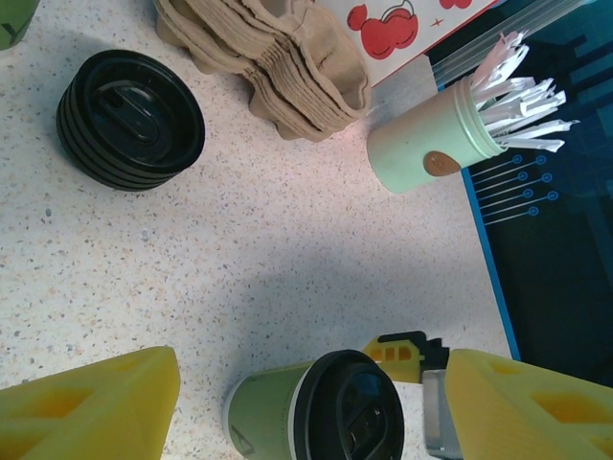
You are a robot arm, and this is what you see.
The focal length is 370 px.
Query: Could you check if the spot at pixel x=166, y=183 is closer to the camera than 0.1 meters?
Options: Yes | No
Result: No
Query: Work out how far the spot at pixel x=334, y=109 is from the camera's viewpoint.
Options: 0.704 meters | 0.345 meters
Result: 0.345 meters
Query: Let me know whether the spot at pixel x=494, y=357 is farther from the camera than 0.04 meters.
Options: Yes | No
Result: Yes
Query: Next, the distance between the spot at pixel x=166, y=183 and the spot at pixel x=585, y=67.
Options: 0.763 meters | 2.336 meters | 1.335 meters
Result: 0.763 meters
